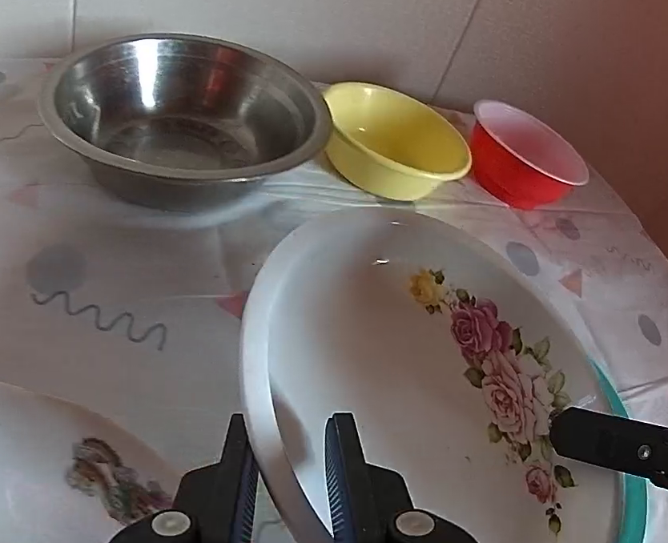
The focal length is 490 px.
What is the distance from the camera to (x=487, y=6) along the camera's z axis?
0.465 metres

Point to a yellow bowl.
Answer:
(394, 141)

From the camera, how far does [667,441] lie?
0.426ft

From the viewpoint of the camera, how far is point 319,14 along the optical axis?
1.384 feet

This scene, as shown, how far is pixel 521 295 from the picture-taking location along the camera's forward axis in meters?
0.191

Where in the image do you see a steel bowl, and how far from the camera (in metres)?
[186,125], 0.329 metres

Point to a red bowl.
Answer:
[526, 153]

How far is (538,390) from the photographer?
0.178 m

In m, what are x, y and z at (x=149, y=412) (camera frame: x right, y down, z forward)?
(-0.076, 0.059, 0.189)

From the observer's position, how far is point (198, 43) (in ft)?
1.033

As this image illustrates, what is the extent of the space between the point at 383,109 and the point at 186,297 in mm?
231

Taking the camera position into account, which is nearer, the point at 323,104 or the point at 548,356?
the point at 548,356

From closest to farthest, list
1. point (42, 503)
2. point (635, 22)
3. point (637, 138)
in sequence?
point (42, 503)
point (635, 22)
point (637, 138)

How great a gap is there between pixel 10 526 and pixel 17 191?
19.0 centimetres

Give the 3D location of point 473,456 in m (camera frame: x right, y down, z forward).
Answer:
(0.049, 0.062, 0.154)

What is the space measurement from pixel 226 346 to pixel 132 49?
0.718 feet

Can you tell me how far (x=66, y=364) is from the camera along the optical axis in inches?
7.43

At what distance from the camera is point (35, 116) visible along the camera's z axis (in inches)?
11.42

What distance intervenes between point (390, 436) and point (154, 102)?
0.912ft

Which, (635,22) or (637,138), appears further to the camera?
(637,138)
